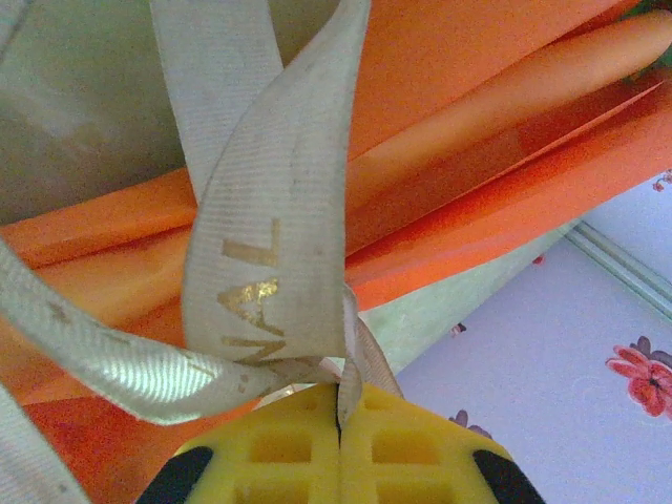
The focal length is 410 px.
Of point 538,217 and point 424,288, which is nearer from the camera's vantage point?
point 538,217

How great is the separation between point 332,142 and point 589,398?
2.060ft

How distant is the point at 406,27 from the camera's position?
0.104 m

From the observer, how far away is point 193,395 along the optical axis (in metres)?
0.072

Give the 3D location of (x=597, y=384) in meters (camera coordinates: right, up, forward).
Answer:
(0.355, -0.181, 0.554)

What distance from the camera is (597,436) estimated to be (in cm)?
52.7

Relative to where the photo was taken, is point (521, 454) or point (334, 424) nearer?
point (334, 424)

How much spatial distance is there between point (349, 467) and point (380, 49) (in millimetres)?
94

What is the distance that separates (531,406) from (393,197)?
545mm

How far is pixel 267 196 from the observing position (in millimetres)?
73

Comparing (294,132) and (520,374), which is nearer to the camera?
(294,132)

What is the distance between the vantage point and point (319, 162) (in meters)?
0.069

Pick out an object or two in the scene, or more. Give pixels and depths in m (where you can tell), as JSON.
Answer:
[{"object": "orange paper", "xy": [494, 126]}, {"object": "ribbon", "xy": [275, 264], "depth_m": 0.073}]

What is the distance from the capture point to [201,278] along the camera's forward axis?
7.9cm

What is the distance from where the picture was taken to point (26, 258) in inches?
3.15

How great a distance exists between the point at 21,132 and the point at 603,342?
2.230ft

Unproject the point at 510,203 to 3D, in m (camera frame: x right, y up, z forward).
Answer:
(0.057, 0.016, 0.134)

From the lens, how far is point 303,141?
7.0 centimetres
